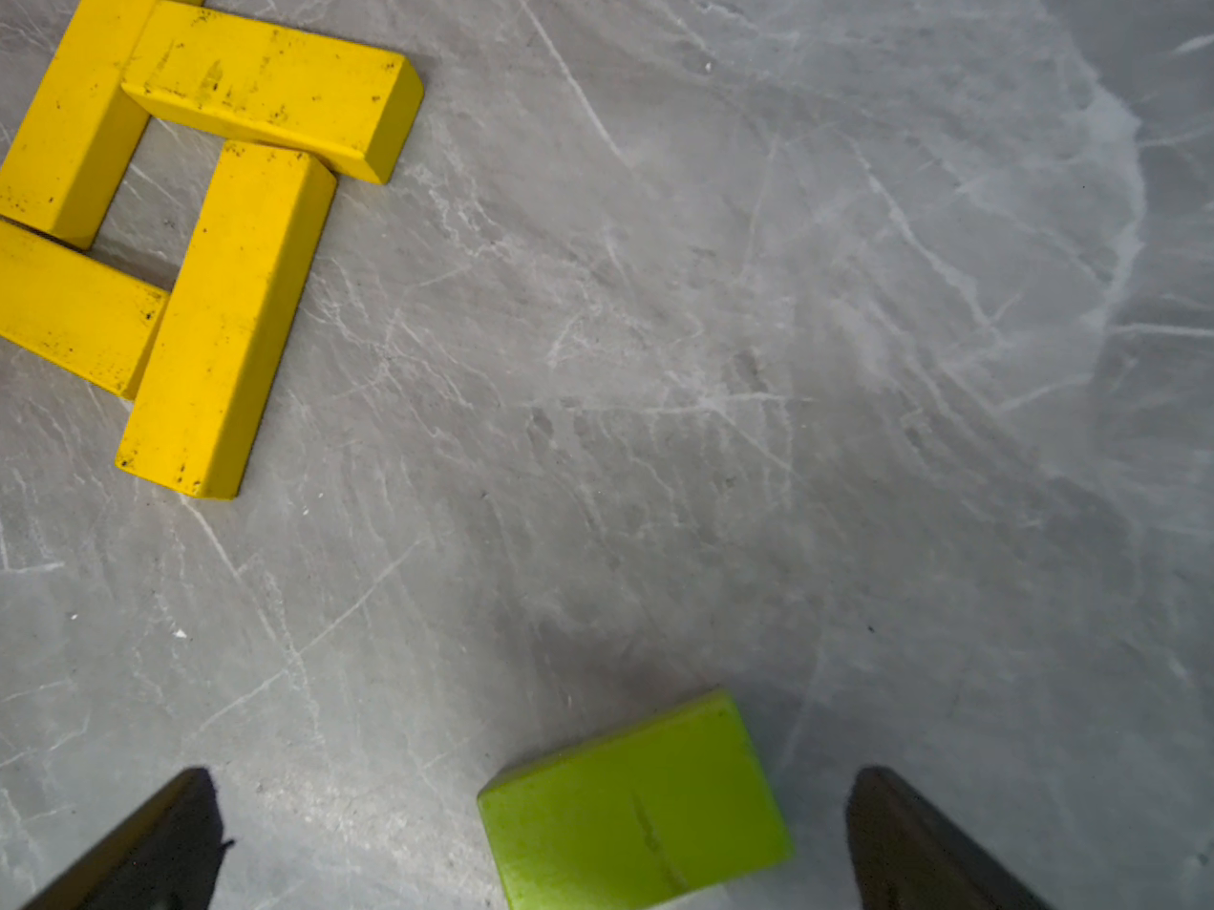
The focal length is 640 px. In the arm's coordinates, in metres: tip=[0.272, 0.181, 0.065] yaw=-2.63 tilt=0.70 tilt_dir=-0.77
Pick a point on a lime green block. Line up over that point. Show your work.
Lime green block: at (644, 814)
Where the gripper would land: (585, 738)
Error right in the image ≈ 0.012 m
Error up in the image ≈ -0.013 m
Image right, in the arm's axes = (cos(yaw), sin(yaw)) = (cos(-2.63), sin(-2.63)) = (-0.872, -0.490)
Image up, in the arm's axes = (-sin(yaw), cos(yaw)) = (0.490, -0.872)
Move = error right · image right + error up · image up = 0.012 · (-0.872, -0.490) + (-0.013) · (0.490, -0.872) = (-0.017, 0.005) m
New position = tip + move = (0.272, 0.181) + (-0.017, 0.005) = (0.255, 0.186) m
Distance to move = √((-0.017)² + 0.005²) = 0.018 m
Lined up before the move (within 0.02 m)? 0.018 < 0.02, so yes
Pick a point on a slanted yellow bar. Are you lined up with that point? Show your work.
Slanted yellow bar: at (204, 389)
Where the gripper would land: (585, 738)
Error right in the image ≈ -0.099 m
Error up in the image ≈ 0.076 m
Image right, in the arm's axes = (cos(yaw), sin(yaw)) = (cos(-2.63), sin(-2.63)) = (-0.872, -0.490)
Image up, in the arm's axes = (-sin(yaw), cos(yaw)) = (0.490, -0.872)
Move = error right · image right + error up · image up = -0.099 · (-0.872, -0.490) + 0.076 · (0.490, -0.872) = (0.124, -0.018) m
New position = tip + move = (0.272, 0.181) + (0.124, -0.018) = (0.396, 0.163) m
Distance to move = √(0.124² + (-0.018)²) = 0.125 m
Lined up (within 0.02 m)? 0.125 ≥ 0.02, so no
